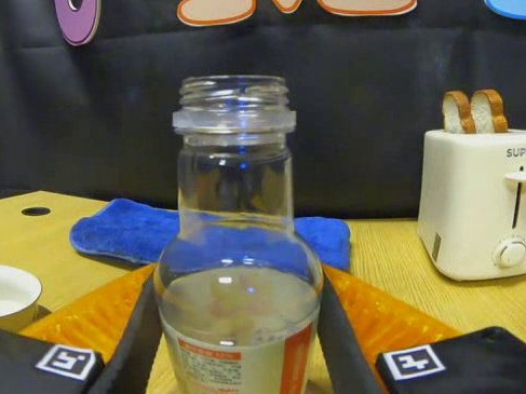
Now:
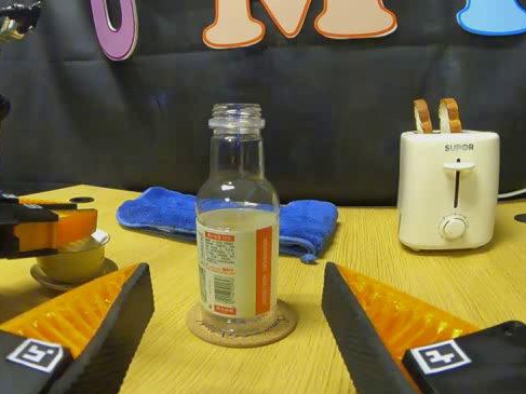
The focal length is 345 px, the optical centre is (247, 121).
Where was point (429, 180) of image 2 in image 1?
[482, 194]
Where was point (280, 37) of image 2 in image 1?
[274, 12]
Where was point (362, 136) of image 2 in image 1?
[374, 134]
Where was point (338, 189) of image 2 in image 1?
[346, 200]
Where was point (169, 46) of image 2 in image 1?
[138, 27]
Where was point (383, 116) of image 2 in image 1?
[399, 110]
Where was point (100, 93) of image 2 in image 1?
[60, 84]
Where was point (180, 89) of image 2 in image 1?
[152, 77]
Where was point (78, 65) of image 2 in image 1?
[36, 52]
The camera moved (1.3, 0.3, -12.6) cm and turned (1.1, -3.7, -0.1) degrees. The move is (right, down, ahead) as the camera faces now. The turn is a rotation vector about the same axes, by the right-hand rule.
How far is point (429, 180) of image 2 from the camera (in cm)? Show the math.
In image 1: (482, 194)
Lens distortion: too large to triangulate
Estimated depth ≈ 36.6 cm
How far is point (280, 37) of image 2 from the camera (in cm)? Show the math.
In image 1: (274, 12)
Lens distortion: too large to triangulate
Estimated depth ≈ 63.8 cm
